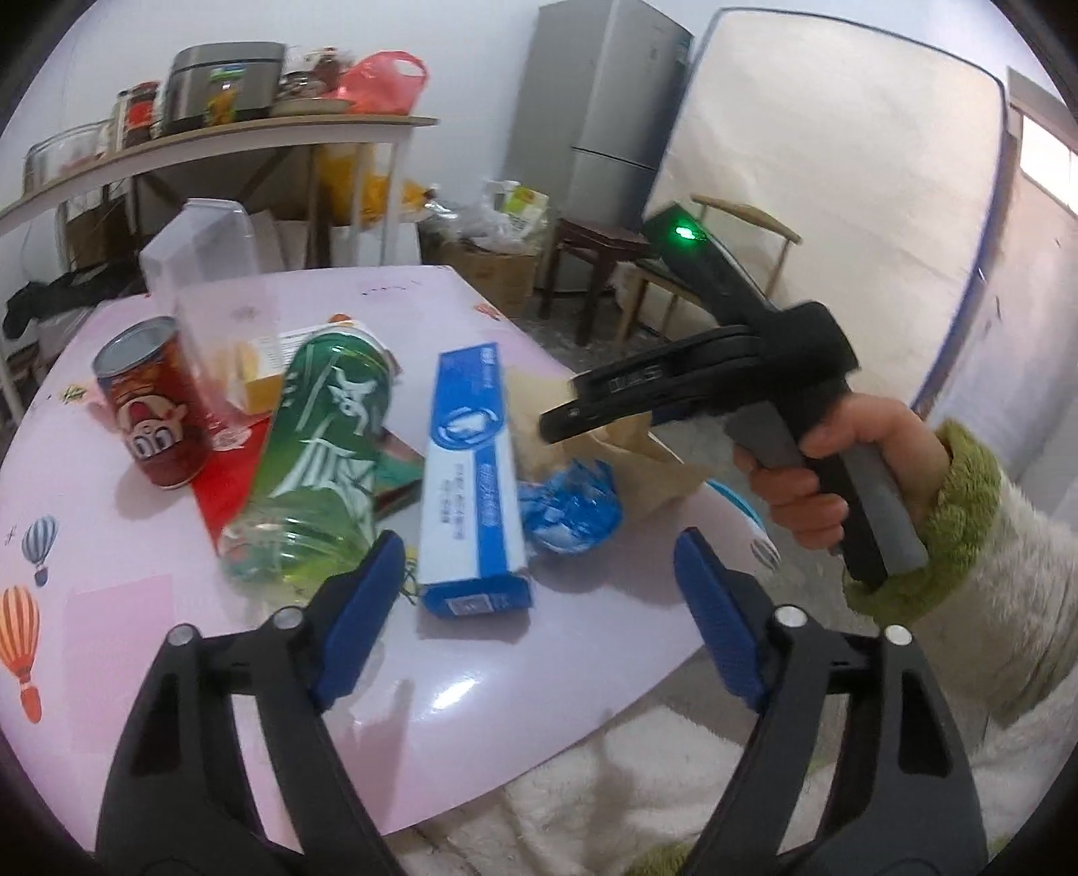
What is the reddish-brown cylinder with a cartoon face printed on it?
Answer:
It is a metal drink can.
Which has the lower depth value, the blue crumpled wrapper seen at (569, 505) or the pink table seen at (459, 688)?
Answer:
pink table
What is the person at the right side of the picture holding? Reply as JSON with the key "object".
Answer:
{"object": "black and gray handheld gripper device"}
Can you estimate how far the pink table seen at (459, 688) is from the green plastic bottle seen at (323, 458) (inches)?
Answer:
4.5
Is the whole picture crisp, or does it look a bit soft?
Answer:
It looks somewhat soft and hazy, with fine details smeared.
